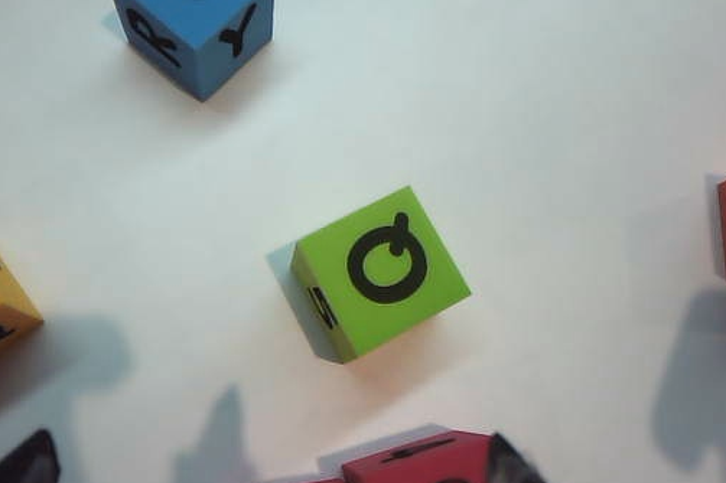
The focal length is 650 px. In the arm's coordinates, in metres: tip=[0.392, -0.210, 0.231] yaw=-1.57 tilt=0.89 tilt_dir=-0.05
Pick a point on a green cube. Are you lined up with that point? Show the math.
Green cube: pixel (375, 271)
Going straight down, the gripper lands at: (275, 455)
Gap right in the image ≈ 0.034 m
Gap up in the image ≈ 0.066 m
Image right, in the arm's axes = (cos(yaw), sin(yaw)) = (cos(-1.57), sin(-1.57)) = (0.001, -1.000)
Image up, in the arm's axes = (-sin(yaw), cos(yaw)) = (1.000, 0.001)
Move = gap right × image right + gap up × image up = 0.034 × (0.001, -1.000) + 0.066 × (1.000, 0.001) = (0.066, -0.034) m
Target = tip + move = (0.392, -0.210) + (0.066, -0.034) = (0.458, -0.244) m
Distance to move = √(0.066² + (-0.034)²) = 0.074 m
Lined up (within 0.02 m)? 0.074 ≥ 0.02, so no
